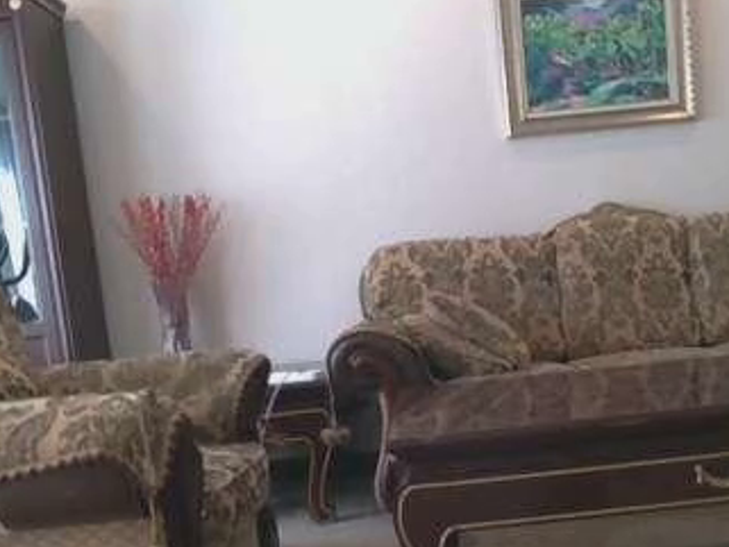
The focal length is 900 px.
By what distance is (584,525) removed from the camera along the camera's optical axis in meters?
2.543

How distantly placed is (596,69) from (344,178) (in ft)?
3.725

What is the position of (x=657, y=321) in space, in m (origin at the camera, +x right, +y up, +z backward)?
(1.138, -0.184, -3.406)

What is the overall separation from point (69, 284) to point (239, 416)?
152.6cm

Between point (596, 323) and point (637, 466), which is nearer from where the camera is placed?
point (637, 466)

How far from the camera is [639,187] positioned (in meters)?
3.761

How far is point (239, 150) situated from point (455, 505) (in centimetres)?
243.0

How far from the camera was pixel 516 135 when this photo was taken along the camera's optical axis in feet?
12.401

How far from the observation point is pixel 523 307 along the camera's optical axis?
344.8 cm

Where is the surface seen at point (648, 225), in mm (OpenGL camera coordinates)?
(1121, 187, -3507)

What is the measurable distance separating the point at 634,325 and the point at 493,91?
3.747 feet

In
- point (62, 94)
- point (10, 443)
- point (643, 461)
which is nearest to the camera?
point (10, 443)

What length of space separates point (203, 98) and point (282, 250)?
2.297 feet

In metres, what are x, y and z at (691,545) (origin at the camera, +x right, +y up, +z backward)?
(0.903, -0.749, -2.344)

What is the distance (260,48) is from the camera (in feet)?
12.660

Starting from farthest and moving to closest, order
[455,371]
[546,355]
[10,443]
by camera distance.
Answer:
[546,355] > [455,371] > [10,443]

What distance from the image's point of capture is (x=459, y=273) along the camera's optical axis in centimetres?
349.3

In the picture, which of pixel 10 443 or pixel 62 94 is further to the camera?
pixel 62 94

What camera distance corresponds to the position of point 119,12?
3896 millimetres

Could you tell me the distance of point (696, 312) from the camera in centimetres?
341.8

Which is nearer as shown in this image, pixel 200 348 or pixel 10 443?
pixel 10 443

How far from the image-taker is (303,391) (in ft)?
9.846

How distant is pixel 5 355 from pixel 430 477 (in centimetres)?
118.1
